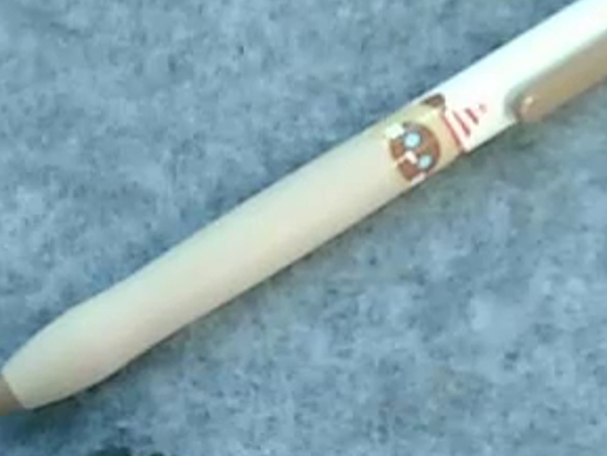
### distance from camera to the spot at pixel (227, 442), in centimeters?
13.8 cm

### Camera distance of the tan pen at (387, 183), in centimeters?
14.1 cm

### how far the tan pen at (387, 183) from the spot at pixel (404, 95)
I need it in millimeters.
18 mm

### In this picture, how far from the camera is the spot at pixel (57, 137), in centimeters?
14.5 cm

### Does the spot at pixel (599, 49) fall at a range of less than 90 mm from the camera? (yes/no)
no

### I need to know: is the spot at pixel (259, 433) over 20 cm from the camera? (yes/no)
no

